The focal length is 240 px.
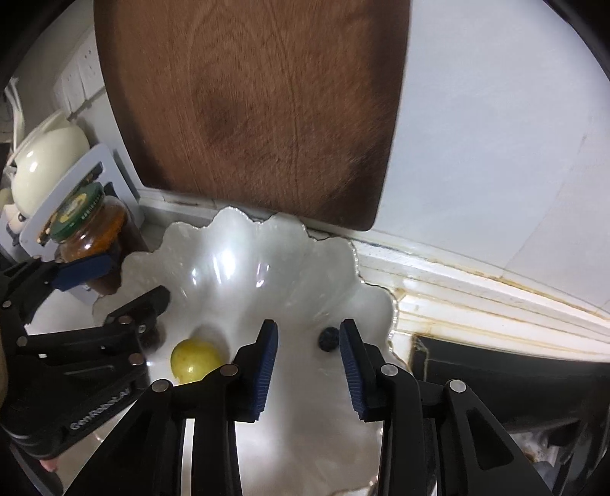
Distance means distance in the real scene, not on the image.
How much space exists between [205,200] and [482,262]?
32.1 centimetres

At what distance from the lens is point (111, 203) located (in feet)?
0.590

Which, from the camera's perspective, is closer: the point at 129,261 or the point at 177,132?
the point at 177,132

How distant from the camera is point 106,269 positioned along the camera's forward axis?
0.175m

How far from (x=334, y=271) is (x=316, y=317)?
0.047 metres

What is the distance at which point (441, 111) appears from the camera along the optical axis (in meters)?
0.108

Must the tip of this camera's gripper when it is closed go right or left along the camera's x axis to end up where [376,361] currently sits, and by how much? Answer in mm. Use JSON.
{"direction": "right", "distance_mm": 25}

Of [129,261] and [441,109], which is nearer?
[441,109]

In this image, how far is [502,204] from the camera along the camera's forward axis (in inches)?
5.34

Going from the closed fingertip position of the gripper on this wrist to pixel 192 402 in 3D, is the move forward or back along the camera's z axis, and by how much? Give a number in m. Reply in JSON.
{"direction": "back", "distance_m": 0.066}

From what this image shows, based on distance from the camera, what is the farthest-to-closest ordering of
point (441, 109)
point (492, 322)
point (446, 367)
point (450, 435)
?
point (492, 322), point (446, 367), point (441, 109), point (450, 435)

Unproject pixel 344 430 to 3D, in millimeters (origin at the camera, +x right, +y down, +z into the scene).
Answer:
(28, 127, 144)

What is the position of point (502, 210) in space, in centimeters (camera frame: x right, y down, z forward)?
(15.7, -4.2, 13.9)

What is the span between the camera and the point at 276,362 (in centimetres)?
19.9

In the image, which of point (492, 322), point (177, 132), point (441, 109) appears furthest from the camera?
point (492, 322)

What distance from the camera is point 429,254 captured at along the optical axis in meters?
0.211

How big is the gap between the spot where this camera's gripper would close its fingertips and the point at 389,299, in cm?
6.8

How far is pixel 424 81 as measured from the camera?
0.097 meters

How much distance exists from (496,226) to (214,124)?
9.41 inches

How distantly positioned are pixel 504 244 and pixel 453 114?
0.132 metres

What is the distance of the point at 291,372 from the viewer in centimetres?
19.4

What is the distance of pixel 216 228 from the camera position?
8.96 inches

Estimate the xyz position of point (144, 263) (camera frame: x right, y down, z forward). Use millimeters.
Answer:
(-172, 1, 204)

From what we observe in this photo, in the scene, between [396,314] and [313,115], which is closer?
[313,115]

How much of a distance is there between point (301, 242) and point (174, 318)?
16.0 centimetres

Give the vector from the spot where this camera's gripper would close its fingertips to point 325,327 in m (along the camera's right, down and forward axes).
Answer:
(0.015, 0.023, 0.079)

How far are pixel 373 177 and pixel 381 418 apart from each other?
4.92 inches
